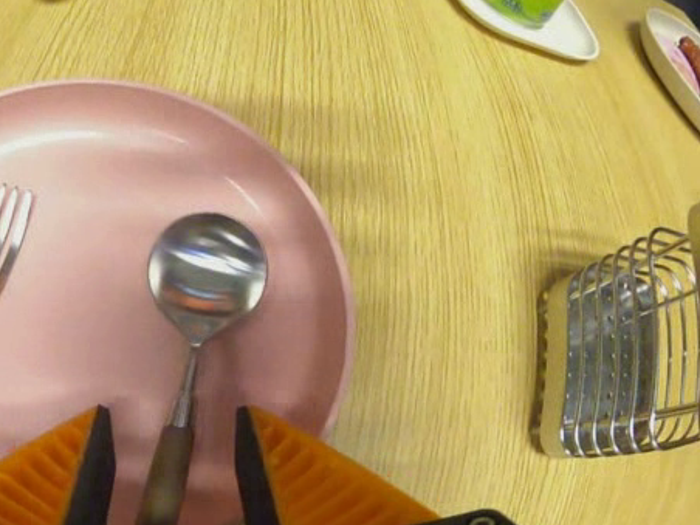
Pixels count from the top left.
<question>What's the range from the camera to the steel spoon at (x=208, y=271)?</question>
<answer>~17.6 cm.</answer>
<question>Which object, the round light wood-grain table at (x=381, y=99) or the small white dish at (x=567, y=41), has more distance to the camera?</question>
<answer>The small white dish.</answer>
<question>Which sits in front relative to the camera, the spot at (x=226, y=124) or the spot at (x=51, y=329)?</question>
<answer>The spot at (x=51, y=329).</answer>
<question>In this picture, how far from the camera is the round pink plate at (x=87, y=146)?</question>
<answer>~19.0 cm.</answer>
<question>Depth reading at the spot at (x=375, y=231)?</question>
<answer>~22.9 cm.</answer>
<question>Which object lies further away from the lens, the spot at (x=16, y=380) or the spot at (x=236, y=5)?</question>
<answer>The spot at (x=236, y=5).</answer>
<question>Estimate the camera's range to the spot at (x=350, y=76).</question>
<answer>~26.4 cm.</answer>
